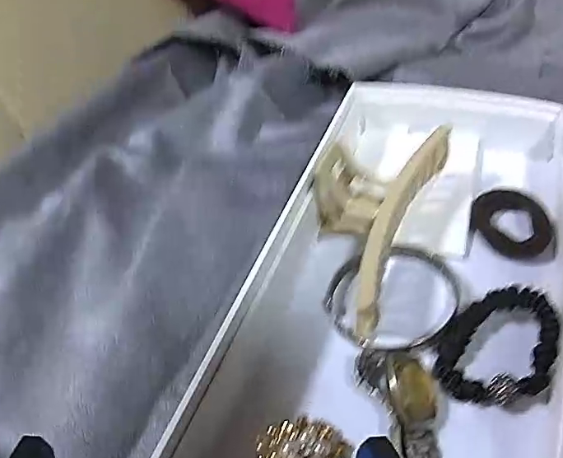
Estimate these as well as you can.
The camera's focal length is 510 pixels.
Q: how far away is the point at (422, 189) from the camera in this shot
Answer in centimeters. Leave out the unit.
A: 27.5
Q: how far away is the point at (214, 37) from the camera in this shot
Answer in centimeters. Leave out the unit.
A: 43.1
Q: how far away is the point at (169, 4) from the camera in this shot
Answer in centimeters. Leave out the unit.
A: 45.8
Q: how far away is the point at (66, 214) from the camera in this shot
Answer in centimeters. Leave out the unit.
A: 30.4
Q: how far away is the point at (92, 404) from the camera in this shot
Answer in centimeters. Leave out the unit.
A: 20.6
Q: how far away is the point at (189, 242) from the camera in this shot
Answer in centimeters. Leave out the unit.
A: 26.9
